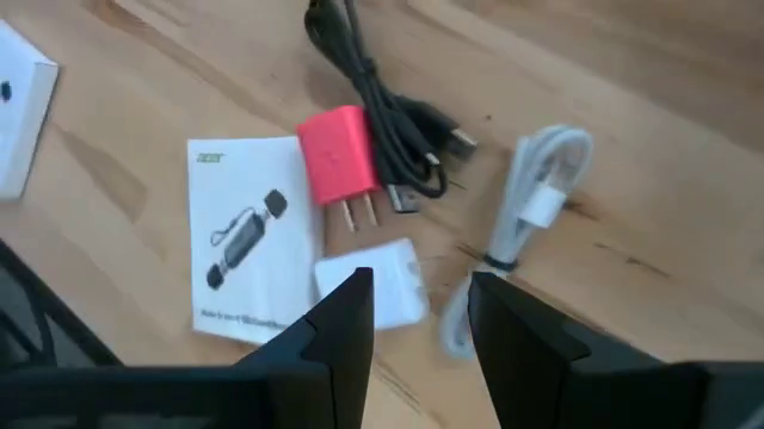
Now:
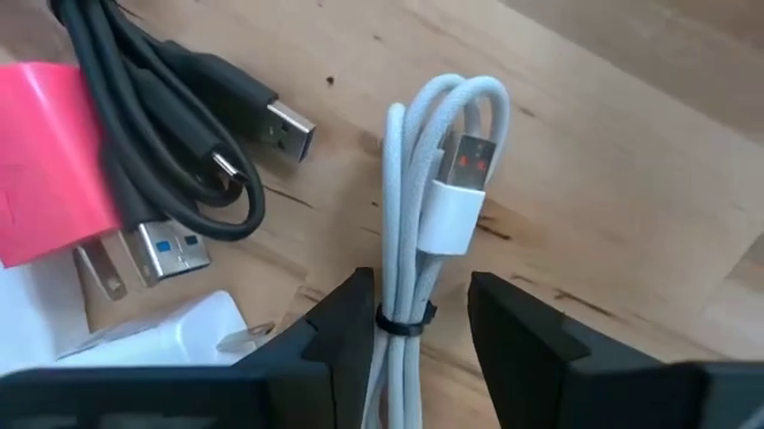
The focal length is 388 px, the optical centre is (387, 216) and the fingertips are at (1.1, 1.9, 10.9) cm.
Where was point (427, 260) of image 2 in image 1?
[524, 227]
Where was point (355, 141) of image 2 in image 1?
[500, 153]
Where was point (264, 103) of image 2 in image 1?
[450, 129]
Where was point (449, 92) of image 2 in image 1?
[554, 136]
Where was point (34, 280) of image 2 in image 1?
[314, 217]
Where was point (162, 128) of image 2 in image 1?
[402, 138]
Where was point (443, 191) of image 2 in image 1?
[542, 189]
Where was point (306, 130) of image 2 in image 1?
[476, 143]
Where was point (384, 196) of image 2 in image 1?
[507, 187]
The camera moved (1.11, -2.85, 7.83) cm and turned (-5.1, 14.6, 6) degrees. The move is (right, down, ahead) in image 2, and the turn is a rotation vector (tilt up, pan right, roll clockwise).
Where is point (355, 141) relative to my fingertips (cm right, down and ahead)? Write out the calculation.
Same point in image 1: (500, 153)
Lens distortion: small
With the camera's turn undone = (500, 153) rotated by (5.1, -14.6, -6) degrees = (391, 114)
Disparity in x = 391 − 355 = 36 px
Pixels from centre = 391 − 387 = 4 px
Depth = (focal length × move right − pixels from centre × move ahead) ÷ disparity = (388 × 1.11 − 4 × 7.83) ÷ 36 = (430.68 − 31.32) ÷ 36 = 399.36 ÷ 36 = 11.1 cm
Right of the camera = (x − centre x) × depth ÷ focal length = (355 − 387) × 11.1 ÷ 388 = -0.9 cm
Down from the camera = (y − centre y) × depth ÷ focal length = (141 − 216) × 11.1 ÷ 388 = -2.1 cm
From the fingertips = (right, down, depth) − fingertips = (-0.9, -2.1, 11.1) − (1.1, 1.9, 10.9) = (-2.0, -4.0, 0.2) cm
Between the fingers? no
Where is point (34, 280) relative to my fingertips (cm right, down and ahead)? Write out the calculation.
Same point in image 1: (314, 217)
Lens distortion: small
With the camera's turn undone = (314, 217) rotated by (5.1, -14.6, -6) degrees = (202, 195)
Disparity in x = 202 − 34 = 168 px
Pixels from centre = 202 − 387 = -185 px
Depth = (focal length × move right − pixels from centre × move ahead) ÷ disparity = (388 × 1.11 − (-185) × 7.83) ÷ 168 = (430.68 − (-1448.55)) ÷ 168 = 1879.23 ÷ 168 = 11.2 cm
Right of the camera ≈ -10.4 cm
Down from the camera ≈ 1.9 cm
From the fingertips = (right, down, depth) − fingertips = (-10.4, 1.9, 11.2) − (1.1, 1.9, 10.9) = (-11.5, 0.0, 0.3) cm
Between the fingers? no
